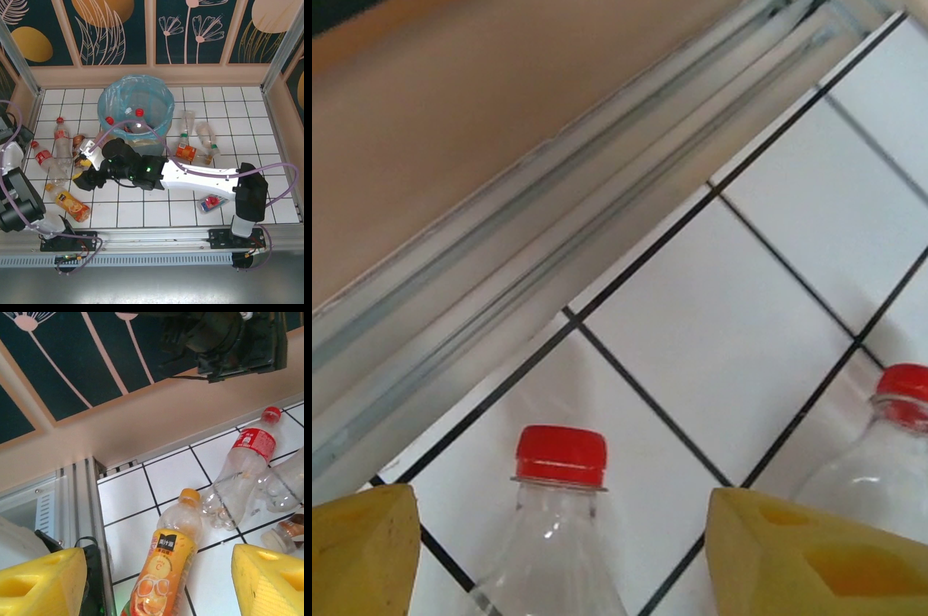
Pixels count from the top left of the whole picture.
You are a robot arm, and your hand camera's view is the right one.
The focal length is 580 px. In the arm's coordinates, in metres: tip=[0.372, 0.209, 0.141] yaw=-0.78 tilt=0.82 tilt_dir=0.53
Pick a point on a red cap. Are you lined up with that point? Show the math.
Red cap: pixel (560, 455)
Where the gripper would land if lowered vertically: (465, 504)
Error right in the image: about 0.024 m
Error up in the image: about 0.015 m
Image right, in the arm's axes = (cos(yaw), sin(yaw)) = (cos(-0.78), sin(-0.78)) = (0.711, -0.703)
Image up, in the arm's axes = (-sin(yaw), cos(yaw)) = (0.703, 0.711)
Move = error right * image right + error up * image up = 0.024 * (0.711, -0.703) + 0.015 * (0.703, 0.711) = (0.028, -0.006) m
New position = tip + move = (0.372, 0.209) + (0.028, -0.006) = (0.400, 0.203) m
Distance to move = sqrt(0.028^2 + (-0.006)^2) = 0.029 m
Lined up (within 0.02 m)? 0.029 >= 0.02, so no
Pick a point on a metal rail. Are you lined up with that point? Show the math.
Metal rail: pixel (456, 331)
Where the gripper would land if lowered vertically: (465, 504)
Error right in the image: about -0.007 m
Error up in the image: about 0.067 m
Image right, in the arm's axes = (cos(yaw), sin(yaw)) = (cos(-0.78), sin(-0.78)) = (0.711, -0.703)
Image up, in the arm's axes = (-sin(yaw), cos(yaw)) = (0.703, 0.711)
Move = error right * image right + error up * image up = -0.007 * (0.711, -0.703) + 0.067 * (0.703, 0.711) = (0.042, 0.053) m
New position = tip + move = (0.372, 0.209) + (0.042, 0.053) = (0.414, 0.262) m
Distance to move = sqrt(0.042^2 + 0.053^2) = 0.068 m
Lined up (within 0.02 m)? 0.068 >= 0.02, so no
